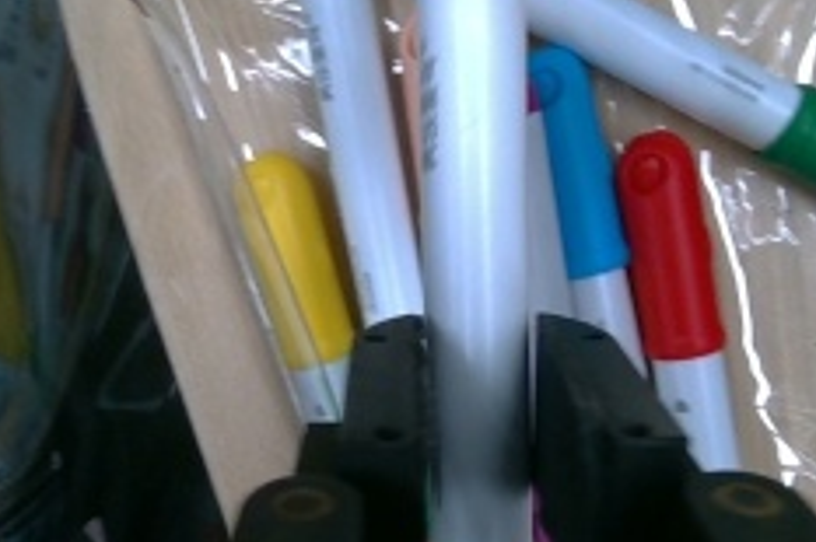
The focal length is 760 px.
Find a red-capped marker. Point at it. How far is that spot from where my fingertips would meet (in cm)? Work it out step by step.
Where the fingertips would meet: pixel (472, 369), depth ≈ 11.2 cm
Red-capped marker: pixel (684, 337), depth ≈ 15.8 cm
Forward = object depth − fingertip depth = 15.8 − 11.2 = 4.6 cm
Right of the fingertips ≈ 4.8 cm
Down from the fingertips ≈ -0.4 cm
Distance = √(forward² + right² + down²) = √(4.6² + 4.8² + (-0.4)²) = 6.7 cm
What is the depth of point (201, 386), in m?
0.188
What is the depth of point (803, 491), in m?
0.179
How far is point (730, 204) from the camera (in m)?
0.168
